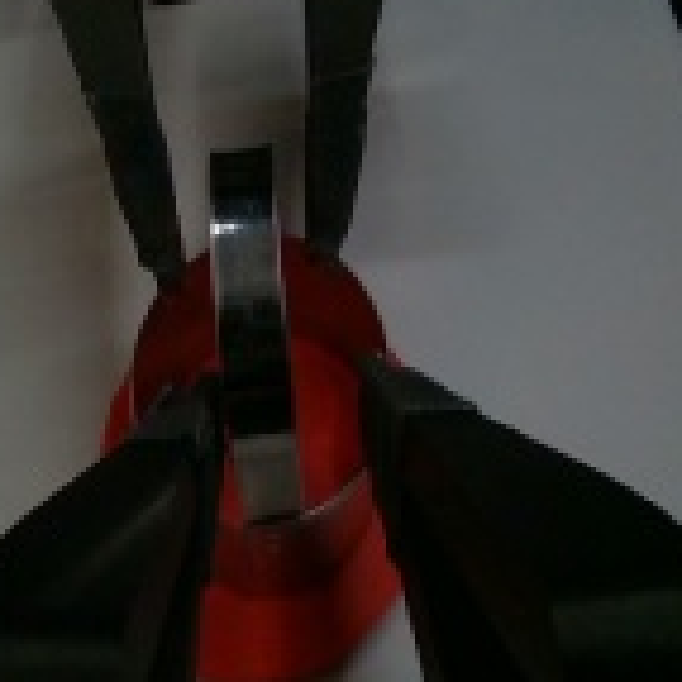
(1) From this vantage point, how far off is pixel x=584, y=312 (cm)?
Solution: Its depth is about 21.8cm.
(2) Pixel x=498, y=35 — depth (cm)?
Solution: Around 26.4cm.
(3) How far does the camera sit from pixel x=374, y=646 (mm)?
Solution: The depth is 182mm.
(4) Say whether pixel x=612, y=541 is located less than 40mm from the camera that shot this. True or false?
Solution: False.
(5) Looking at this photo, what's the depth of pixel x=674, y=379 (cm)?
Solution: Around 20.9cm.
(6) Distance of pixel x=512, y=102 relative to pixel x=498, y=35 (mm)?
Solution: The distance is about 24mm.
